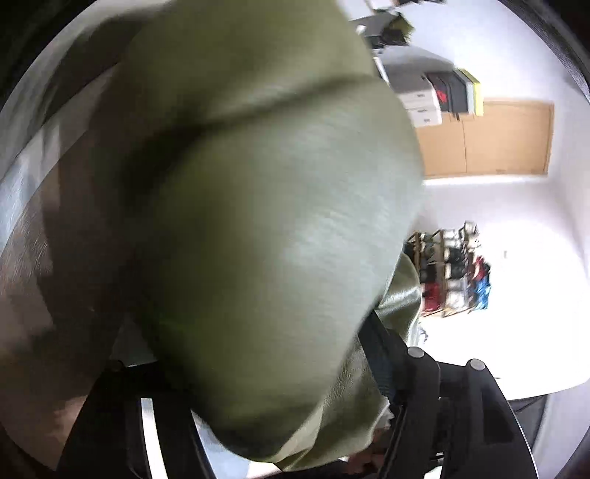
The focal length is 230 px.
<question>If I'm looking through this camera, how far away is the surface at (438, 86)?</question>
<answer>0.9 meters</answer>
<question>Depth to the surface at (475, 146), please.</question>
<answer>1.4 meters</answer>
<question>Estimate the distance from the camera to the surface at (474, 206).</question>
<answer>1.6 meters</answer>
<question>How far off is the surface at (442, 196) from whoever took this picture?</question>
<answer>1.8 meters</answer>
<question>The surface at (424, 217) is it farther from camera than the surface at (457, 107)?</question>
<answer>yes</answer>
